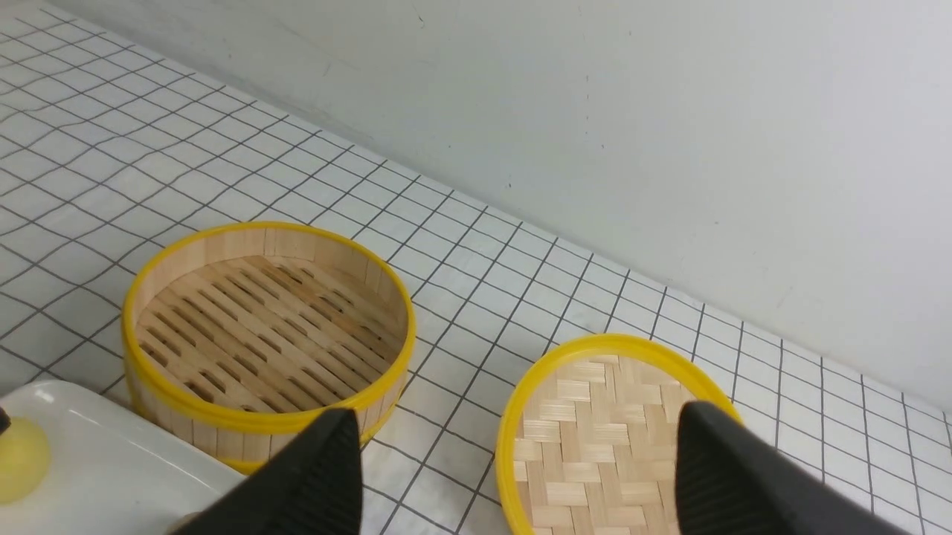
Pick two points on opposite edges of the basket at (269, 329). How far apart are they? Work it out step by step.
Actual span ≈ 22.4 cm
Opposite edges: (126, 375), (411, 308)
Span in pixels = √((411 - 126)² + (375 - 308)²) = 293 px
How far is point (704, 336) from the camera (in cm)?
76.8
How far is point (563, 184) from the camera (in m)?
0.810
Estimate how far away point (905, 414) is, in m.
0.748
